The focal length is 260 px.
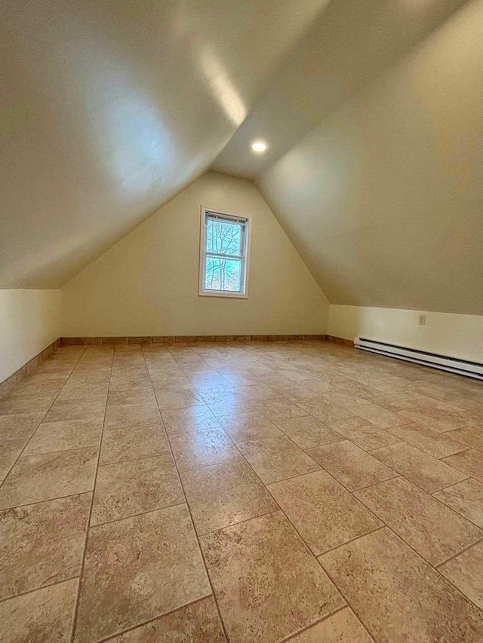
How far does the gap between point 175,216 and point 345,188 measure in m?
2.45

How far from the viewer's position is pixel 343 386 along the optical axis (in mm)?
2535

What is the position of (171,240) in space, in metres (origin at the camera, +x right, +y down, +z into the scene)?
(-1.08, -1.25, 4.10)

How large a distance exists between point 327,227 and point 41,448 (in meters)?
3.97

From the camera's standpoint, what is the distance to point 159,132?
1.58 meters

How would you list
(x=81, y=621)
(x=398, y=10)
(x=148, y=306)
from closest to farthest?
(x=81, y=621)
(x=398, y=10)
(x=148, y=306)

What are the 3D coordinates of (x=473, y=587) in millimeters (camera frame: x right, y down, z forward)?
(657, 754, 746)

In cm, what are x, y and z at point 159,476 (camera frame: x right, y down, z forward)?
(-36, 68, 115)

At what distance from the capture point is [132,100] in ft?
3.57

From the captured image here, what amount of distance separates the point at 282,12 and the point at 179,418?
7.58ft

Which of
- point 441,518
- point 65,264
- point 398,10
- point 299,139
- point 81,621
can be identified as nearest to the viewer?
point 81,621

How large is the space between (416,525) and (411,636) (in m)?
0.41

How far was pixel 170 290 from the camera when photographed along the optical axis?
4.17m

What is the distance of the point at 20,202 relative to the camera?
1087mm

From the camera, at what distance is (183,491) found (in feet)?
3.50

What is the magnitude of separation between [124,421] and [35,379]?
1.28m

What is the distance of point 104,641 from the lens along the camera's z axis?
59 cm

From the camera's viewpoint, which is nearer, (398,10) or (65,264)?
(398,10)

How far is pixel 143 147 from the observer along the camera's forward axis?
1.58 metres

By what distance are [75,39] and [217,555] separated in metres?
1.47

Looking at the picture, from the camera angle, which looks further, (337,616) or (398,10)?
(398,10)

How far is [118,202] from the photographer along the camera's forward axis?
2125 mm
